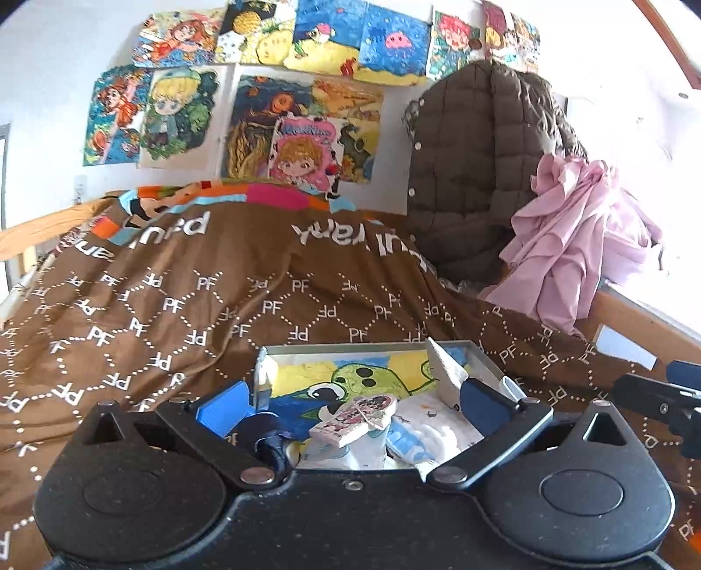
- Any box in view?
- Yes
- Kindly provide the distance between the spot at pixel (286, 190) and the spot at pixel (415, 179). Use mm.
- 369 mm
